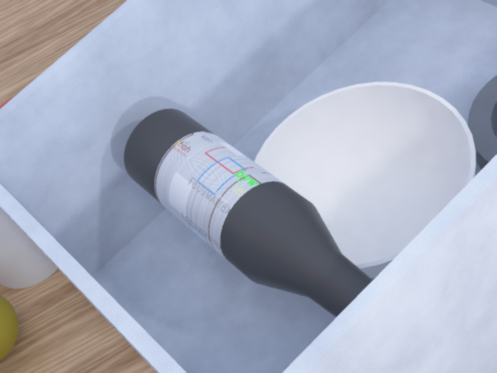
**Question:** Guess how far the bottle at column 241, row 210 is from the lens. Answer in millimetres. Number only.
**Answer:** 548

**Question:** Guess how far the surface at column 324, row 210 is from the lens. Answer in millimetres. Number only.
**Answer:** 669

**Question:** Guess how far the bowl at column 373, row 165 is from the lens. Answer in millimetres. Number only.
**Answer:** 677

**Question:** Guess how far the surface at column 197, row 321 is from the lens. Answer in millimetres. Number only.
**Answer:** 655

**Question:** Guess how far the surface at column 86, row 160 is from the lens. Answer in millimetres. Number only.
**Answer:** 656

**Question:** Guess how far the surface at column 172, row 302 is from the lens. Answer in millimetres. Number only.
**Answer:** 673

